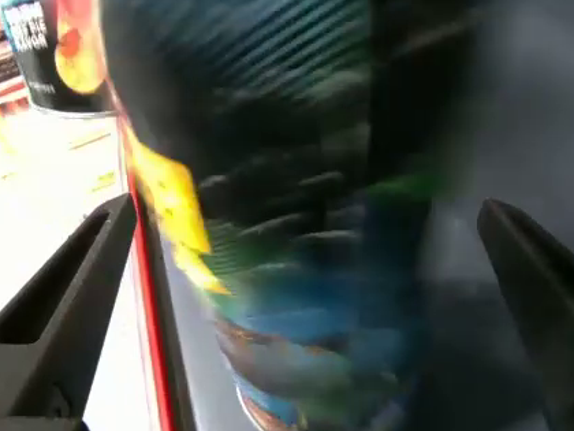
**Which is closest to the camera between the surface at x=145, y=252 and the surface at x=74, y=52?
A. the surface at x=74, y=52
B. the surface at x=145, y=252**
A. the surface at x=74, y=52

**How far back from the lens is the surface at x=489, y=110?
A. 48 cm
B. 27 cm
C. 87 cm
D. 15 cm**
B. 27 cm

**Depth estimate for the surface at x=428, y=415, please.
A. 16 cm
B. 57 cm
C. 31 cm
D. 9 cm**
A. 16 cm

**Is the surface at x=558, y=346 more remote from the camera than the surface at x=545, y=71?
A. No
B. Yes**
A. No

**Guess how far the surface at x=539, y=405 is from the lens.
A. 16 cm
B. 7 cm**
A. 16 cm

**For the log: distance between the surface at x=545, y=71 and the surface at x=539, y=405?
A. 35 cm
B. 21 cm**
B. 21 cm

